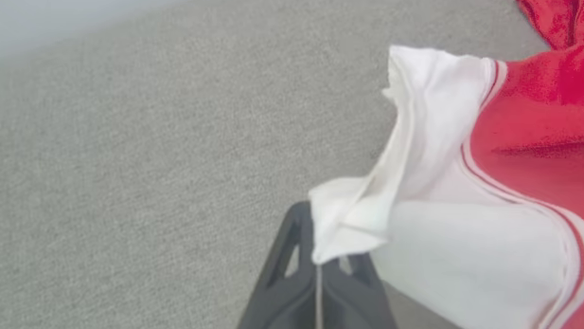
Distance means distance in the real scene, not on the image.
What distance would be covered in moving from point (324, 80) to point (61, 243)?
7.43 inches

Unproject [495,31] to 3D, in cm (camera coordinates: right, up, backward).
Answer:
(14.3, 9.4, -31.9)

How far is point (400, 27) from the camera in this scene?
336 millimetres

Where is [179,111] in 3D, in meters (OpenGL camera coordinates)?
(-0.076, 0.035, -0.321)

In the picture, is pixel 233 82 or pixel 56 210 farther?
pixel 233 82

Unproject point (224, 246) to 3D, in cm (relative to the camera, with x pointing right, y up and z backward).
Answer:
(-3.7, -4.5, -25.6)

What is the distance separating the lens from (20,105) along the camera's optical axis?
1.168 ft

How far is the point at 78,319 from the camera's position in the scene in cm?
24.7

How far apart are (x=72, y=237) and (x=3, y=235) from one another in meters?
0.04

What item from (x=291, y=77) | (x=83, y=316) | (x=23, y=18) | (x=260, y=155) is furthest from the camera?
(x=23, y=18)

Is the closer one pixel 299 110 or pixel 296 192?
pixel 296 192

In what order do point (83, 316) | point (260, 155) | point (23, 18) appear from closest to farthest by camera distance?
point (83, 316) → point (260, 155) → point (23, 18)

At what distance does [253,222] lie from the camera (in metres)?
0.26

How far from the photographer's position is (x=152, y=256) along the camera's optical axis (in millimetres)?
260

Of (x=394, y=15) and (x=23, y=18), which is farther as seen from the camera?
(x=23, y=18)

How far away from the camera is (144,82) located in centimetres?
34.6

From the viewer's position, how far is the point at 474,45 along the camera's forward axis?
314 millimetres

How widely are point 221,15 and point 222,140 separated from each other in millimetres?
136

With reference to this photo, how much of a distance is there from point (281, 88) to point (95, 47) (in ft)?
0.56

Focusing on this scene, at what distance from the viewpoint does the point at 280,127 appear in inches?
11.72

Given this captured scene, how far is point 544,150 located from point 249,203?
0.16m

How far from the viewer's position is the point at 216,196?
275 mm

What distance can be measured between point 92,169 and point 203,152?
2.81 inches
